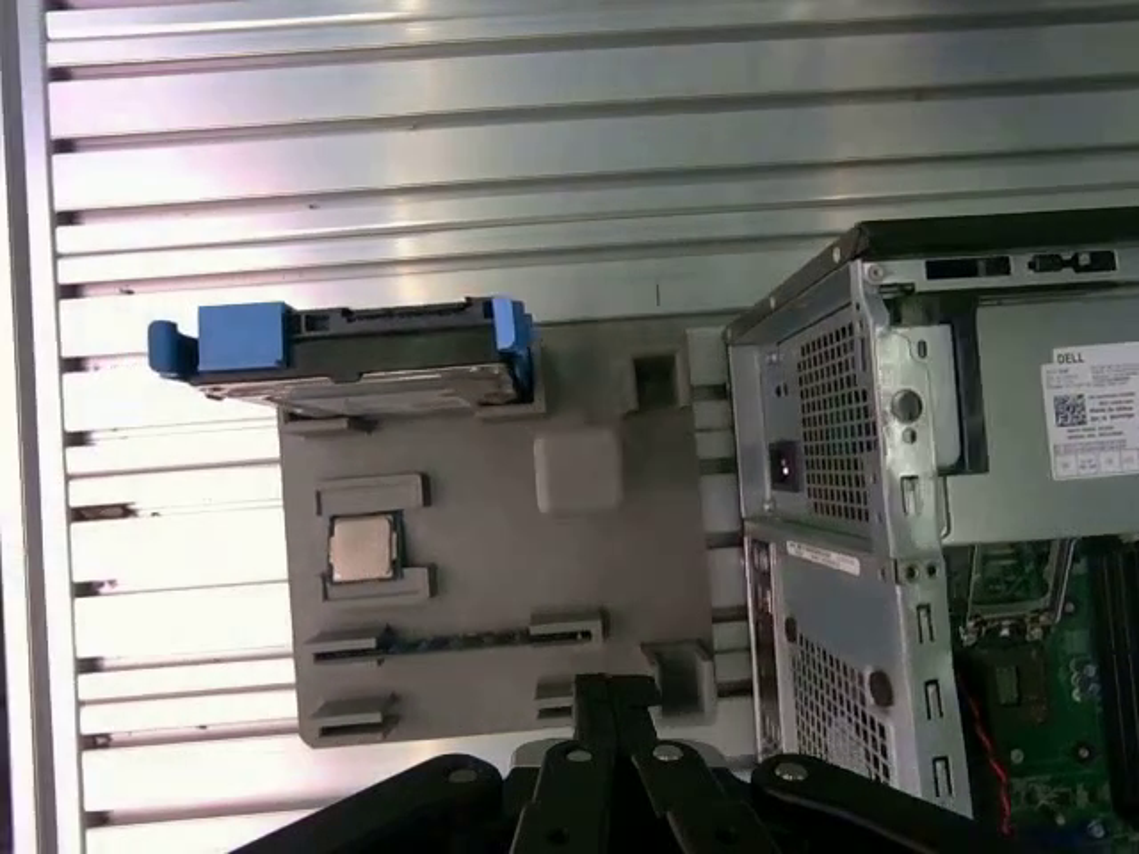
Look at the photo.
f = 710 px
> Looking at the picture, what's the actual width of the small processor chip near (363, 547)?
About 3.4 cm
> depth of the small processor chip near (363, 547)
About 35.7 cm
